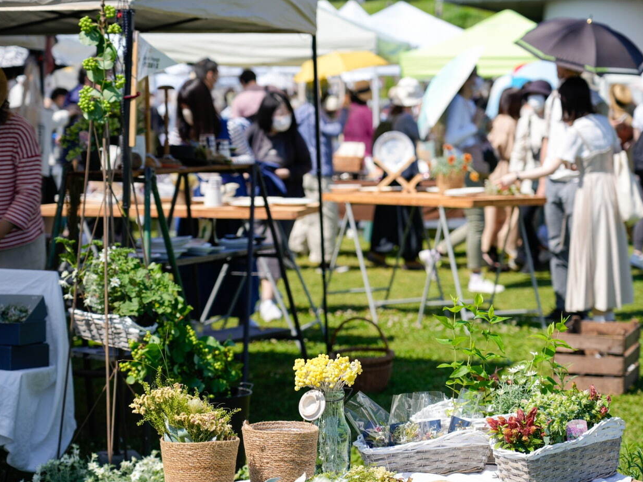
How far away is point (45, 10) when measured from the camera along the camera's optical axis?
4.14 m

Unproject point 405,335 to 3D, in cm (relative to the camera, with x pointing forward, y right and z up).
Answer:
(657, 59, -67)

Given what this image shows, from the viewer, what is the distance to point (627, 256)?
6014mm

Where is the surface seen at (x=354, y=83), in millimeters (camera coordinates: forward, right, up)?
(11277, 404, 1916)

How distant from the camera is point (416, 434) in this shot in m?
2.77

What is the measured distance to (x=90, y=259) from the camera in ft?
12.4

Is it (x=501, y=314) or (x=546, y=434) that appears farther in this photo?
(x=501, y=314)

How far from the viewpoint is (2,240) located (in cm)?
452

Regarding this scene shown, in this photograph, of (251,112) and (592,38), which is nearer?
(592,38)

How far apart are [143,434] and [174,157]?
1550 millimetres

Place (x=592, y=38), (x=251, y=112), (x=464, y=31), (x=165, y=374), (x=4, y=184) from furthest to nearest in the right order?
(x=464, y=31), (x=251, y=112), (x=592, y=38), (x=4, y=184), (x=165, y=374)

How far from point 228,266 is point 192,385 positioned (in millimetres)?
2736

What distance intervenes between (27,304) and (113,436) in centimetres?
67

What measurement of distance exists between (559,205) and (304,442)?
444 cm

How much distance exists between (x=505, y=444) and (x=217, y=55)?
27.0ft

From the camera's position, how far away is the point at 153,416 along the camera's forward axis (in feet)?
8.38

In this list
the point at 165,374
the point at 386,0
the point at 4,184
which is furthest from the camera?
the point at 386,0

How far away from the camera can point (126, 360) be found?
3688 mm

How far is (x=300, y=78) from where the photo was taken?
41.6 feet

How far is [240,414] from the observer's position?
3895 millimetres

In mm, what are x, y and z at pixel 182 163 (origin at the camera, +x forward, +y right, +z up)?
(4865, -722, 406)

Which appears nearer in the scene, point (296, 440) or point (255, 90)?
point (296, 440)

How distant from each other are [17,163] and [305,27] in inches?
59.8
